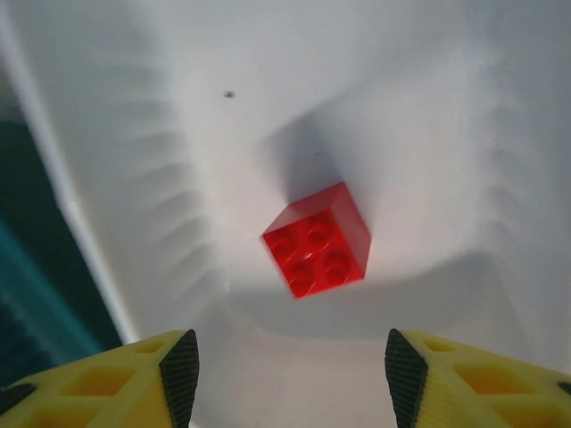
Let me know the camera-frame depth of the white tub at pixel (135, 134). 16 cm.
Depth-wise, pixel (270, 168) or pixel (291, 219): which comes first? Pixel (291, 219).
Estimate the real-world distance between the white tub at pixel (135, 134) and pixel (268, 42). 7 cm.
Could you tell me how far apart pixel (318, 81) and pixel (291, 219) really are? 6 cm.
